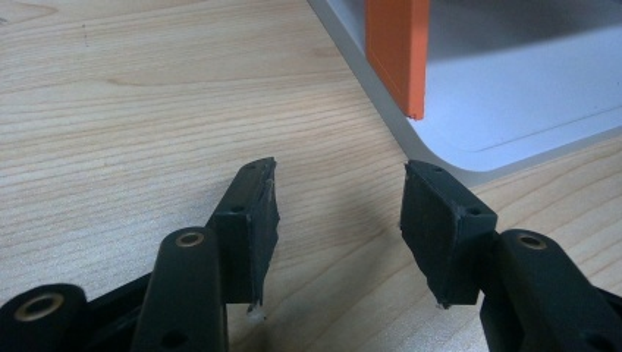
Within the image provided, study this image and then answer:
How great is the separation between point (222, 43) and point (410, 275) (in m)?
0.13

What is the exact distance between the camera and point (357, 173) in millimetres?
123

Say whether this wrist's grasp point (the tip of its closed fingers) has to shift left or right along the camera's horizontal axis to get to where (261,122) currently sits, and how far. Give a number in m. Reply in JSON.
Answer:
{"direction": "left", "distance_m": 0.029}

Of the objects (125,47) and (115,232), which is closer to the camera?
(115,232)

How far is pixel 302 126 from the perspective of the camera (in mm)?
131

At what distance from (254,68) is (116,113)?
59 mm

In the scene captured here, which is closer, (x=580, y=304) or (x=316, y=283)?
(x=580, y=304)

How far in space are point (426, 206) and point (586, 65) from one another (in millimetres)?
167

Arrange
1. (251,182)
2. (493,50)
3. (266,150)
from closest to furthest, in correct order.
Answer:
(251,182) → (266,150) → (493,50)

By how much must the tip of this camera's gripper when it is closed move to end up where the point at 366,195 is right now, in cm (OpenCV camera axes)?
(1.1, 0.0, 0.5)

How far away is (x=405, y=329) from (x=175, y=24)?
161 millimetres

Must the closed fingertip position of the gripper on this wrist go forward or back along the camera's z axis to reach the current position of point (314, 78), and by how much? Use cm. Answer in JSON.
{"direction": "forward", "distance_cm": 3.2}

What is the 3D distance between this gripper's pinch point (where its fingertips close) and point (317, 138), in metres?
0.03

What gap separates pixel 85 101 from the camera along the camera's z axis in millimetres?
121

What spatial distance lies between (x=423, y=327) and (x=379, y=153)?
65mm

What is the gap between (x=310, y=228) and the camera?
0.11 meters

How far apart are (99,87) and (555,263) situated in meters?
0.15

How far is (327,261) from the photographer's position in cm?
10.4

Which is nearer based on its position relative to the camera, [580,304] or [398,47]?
[580,304]

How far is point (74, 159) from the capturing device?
108 millimetres

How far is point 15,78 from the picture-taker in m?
0.12

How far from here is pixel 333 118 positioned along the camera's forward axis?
0.14 metres

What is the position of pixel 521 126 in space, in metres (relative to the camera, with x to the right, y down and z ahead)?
(0.094, -0.022, 0.142)

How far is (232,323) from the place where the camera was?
0.09 m

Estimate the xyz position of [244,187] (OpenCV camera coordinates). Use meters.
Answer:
(-0.017, 0.003, 0.079)

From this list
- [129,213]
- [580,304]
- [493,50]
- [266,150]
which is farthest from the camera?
[493,50]

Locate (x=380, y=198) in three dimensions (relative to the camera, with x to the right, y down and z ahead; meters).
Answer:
(0.026, 0.008, 0.119)
